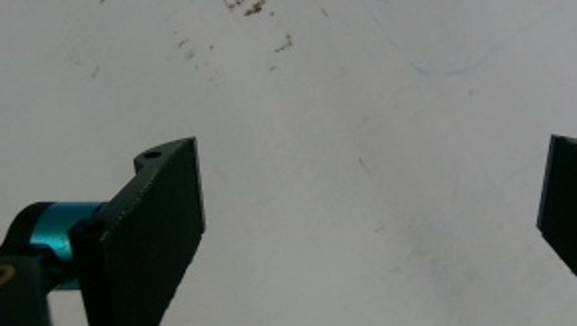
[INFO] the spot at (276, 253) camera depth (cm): 28.7
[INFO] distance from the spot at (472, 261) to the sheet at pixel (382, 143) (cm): 9.4
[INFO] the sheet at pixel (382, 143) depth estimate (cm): 28.0
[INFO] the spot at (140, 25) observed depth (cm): 30.3
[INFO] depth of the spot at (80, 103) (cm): 30.7
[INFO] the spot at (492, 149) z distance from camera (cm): 27.1
